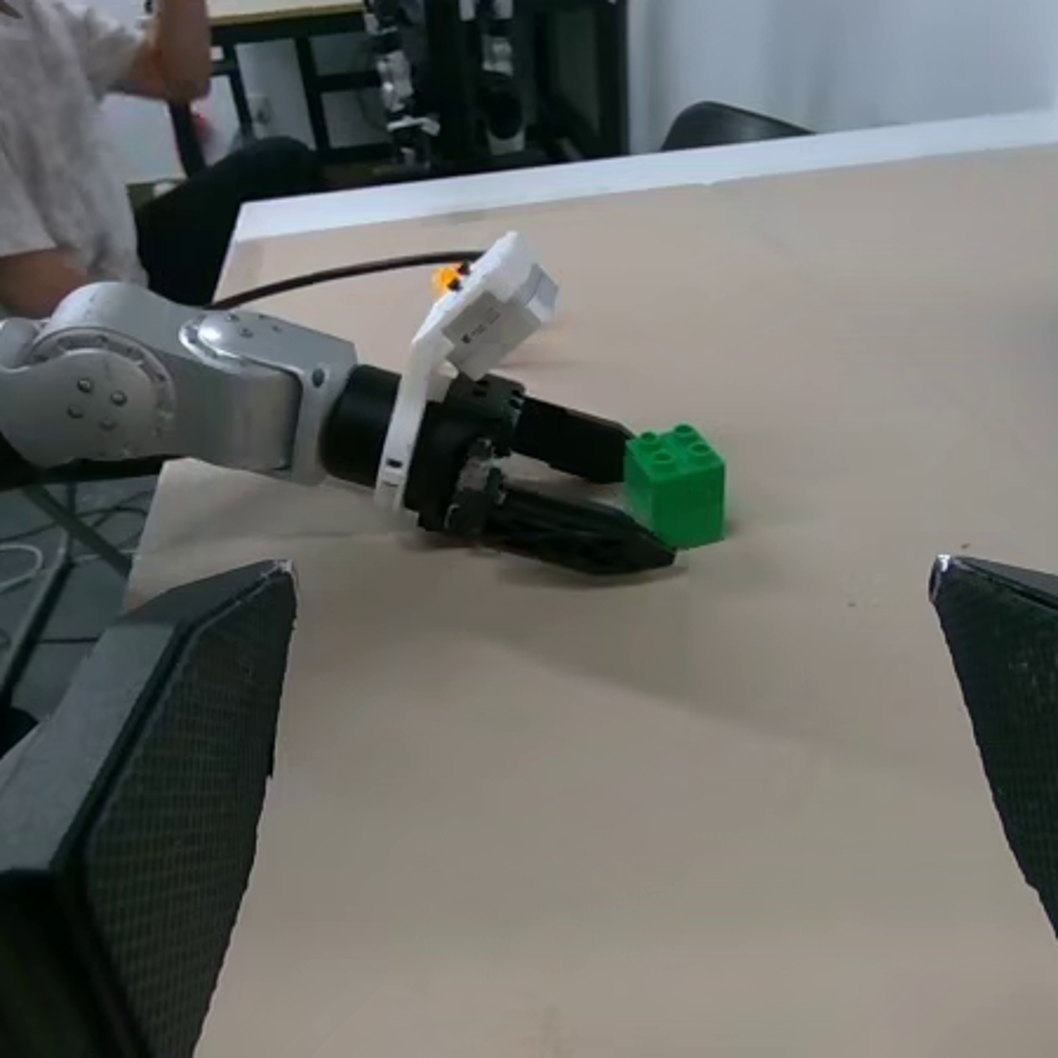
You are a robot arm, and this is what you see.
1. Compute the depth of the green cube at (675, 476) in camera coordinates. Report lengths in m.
It's about 0.357 m away.
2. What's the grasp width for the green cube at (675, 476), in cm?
Around 3.8 cm across.
